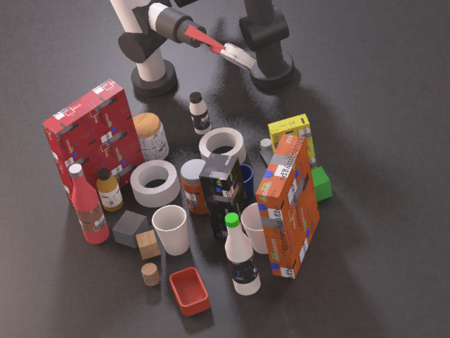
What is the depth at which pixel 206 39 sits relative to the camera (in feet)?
12.10

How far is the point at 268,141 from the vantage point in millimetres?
3756

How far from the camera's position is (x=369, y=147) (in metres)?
3.73

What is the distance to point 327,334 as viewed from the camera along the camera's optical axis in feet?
10.97

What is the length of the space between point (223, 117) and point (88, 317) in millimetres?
688

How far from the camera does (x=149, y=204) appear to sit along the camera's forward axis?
12.133ft

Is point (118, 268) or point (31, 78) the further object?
point (31, 78)

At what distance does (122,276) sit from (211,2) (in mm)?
991

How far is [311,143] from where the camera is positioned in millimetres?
3609

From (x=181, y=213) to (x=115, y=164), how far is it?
0.840 ft

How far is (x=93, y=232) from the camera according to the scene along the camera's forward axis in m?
3.62

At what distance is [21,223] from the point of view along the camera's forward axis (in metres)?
3.74

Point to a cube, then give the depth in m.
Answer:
(148, 244), 3.559 m

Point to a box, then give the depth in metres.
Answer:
(223, 191), 3.456 metres

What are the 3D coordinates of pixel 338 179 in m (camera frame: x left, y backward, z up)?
(-0.275, -3.666, -0.026)

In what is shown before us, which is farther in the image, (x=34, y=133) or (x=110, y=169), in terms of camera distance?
(x=34, y=133)

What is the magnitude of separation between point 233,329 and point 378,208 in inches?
18.55

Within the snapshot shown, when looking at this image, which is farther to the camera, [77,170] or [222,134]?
[222,134]

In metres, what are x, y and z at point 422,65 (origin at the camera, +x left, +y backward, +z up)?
(-0.509, -3.900, 0.267)
